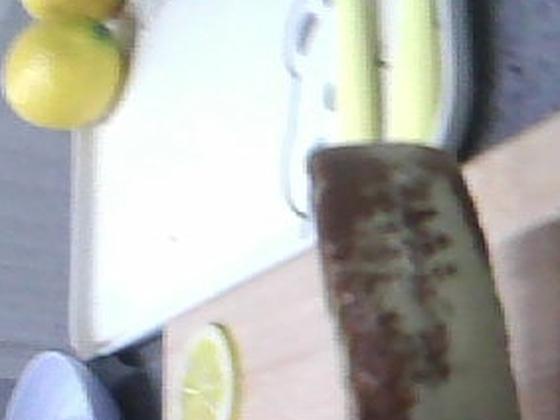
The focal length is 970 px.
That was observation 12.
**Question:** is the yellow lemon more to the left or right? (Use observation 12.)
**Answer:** Left.

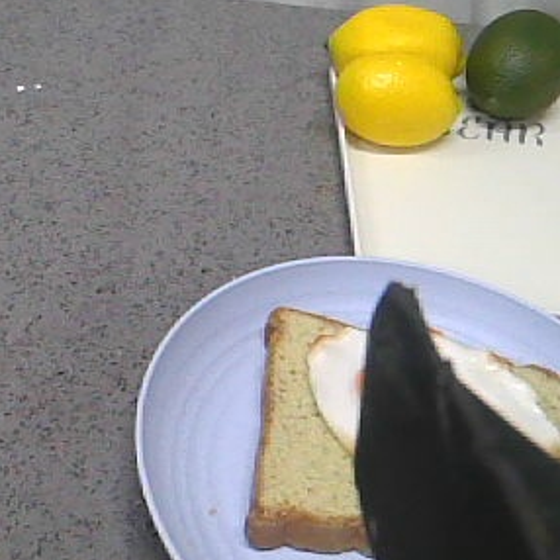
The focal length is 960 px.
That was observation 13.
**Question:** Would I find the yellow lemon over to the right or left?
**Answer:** Right.

